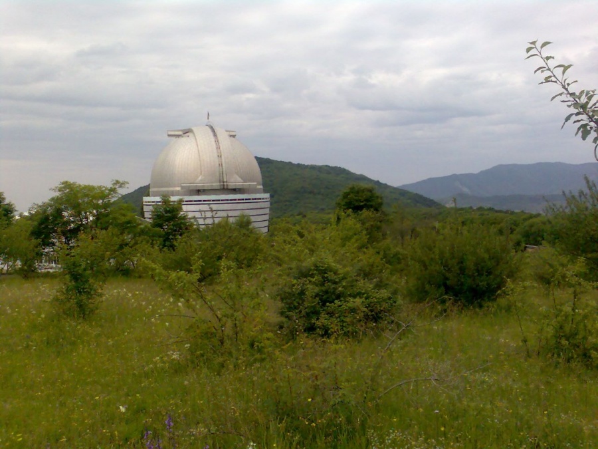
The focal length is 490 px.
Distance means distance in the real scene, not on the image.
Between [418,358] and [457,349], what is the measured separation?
95 cm

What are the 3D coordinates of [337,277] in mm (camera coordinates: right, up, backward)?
(633, -865, -7910)

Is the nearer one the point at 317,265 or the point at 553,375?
the point at 553,375

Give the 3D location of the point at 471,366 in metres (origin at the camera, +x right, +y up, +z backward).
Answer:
(2.08, -1.72, -5.87)

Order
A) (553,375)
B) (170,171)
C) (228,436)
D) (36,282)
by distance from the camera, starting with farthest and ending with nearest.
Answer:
(170,171) → (36,282) → (553,375) → (228,436)

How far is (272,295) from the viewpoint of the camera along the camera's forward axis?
7891 millimetres

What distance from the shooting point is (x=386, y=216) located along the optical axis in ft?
105

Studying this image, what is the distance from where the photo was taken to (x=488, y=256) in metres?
9.46

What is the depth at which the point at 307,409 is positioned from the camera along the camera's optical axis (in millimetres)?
4156

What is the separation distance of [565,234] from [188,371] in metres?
9.02

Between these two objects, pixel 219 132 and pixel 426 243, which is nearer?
pixel 426 243

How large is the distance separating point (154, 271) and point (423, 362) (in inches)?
146

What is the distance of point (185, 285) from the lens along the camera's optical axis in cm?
625

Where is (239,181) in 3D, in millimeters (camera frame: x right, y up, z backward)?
(-5128, 3724, -41906)

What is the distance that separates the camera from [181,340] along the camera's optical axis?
6.52 meters

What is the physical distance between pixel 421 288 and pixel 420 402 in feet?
17.9

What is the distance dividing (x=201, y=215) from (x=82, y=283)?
27821mm

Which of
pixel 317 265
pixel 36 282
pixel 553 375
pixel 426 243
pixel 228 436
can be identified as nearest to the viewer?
pixel 228 436

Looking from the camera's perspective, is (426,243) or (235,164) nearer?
(426,243)

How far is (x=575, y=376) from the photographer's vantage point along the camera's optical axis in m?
5.50

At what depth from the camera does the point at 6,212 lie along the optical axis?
2852 centimetres

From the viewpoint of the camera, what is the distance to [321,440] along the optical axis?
3938mm

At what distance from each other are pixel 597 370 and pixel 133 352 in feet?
18.9
